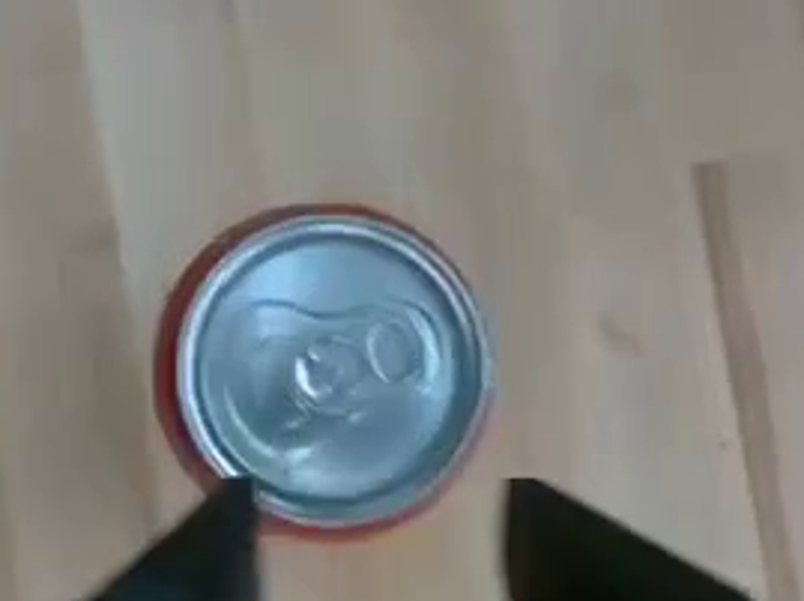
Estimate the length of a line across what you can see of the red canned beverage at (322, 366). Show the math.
True size ≈ 5.8 cm
Endpoints: (322, 204), (322, 536)
Apparent size = 536 − 204 = 332 px
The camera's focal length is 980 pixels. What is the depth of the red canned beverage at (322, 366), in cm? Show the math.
Depth = focal length × true size / apparent size = 980 × 5.8 / 332 = 17.1 cm
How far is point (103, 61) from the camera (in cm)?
29.2
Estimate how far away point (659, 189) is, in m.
0.300
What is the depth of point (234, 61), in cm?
29.4
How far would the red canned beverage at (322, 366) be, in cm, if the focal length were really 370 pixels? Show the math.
Depth = focal length × true size / apparent size = 370 × 5.8 / 332 = 6.5 cm
